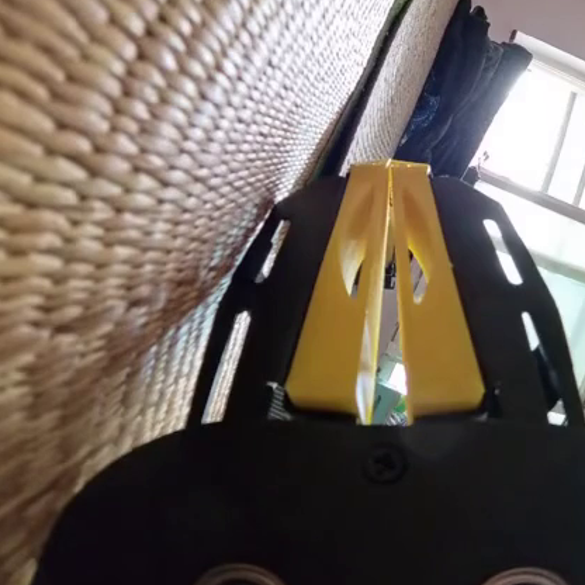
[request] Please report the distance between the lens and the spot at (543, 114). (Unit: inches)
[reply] About 93.2 in from the camera.
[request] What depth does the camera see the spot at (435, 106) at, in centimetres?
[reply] 91.0 cm.
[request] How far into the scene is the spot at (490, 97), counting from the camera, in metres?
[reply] It's about 0.922 m away.
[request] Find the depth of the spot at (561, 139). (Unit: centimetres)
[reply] I'd estimate 237.2 cm.
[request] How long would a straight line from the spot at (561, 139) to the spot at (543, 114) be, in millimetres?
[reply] Roughly 252 mm.
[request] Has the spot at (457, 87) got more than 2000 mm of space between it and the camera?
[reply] nope
